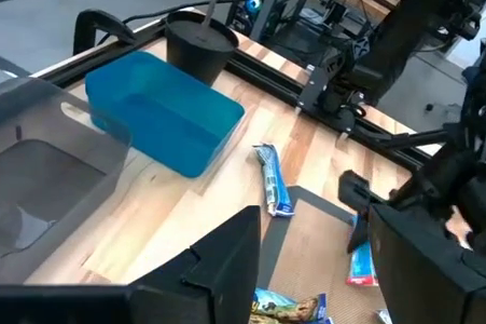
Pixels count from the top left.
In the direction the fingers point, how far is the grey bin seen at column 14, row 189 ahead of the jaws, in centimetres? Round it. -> About 23 cm
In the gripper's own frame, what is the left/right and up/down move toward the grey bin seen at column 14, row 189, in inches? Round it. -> Left 12 in; down 4 in
